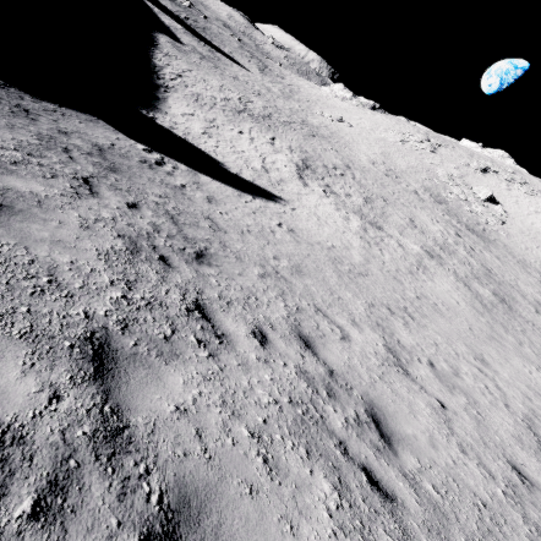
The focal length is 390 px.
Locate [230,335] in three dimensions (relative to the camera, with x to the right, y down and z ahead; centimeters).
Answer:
(-57, 89, 551)

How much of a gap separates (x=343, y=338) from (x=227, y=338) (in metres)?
3.63

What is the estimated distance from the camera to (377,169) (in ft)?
135

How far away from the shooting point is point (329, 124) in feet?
176

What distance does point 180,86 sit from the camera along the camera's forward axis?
28477 millimetres

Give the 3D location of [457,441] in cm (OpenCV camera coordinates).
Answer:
(288, 263, 683)

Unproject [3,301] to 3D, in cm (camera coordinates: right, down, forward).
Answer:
(-236, 28, 324)

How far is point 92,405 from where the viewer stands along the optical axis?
9.71 feet

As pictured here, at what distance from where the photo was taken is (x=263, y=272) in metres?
9.45

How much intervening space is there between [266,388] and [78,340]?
2.28m

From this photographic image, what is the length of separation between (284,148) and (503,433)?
24.6 m

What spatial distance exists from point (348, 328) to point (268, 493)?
6.09m

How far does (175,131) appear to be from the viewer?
19895 mm

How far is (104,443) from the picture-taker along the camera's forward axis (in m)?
2.76

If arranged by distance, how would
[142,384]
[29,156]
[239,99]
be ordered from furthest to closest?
1. [239,99]
2. [29,156]
3. [142,384]

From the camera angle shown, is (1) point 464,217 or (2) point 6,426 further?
(1) point 464,217

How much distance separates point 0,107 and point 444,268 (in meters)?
21.2

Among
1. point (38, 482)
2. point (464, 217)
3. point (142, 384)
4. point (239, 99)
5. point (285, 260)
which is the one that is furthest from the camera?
point (464, 217)

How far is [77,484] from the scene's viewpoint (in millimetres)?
2397

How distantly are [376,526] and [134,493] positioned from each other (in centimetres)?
234

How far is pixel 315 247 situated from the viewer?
14839 millimetres

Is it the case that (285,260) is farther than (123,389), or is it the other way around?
(285,260)

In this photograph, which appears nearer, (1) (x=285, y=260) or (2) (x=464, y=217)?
(1) (x=285, y=260)
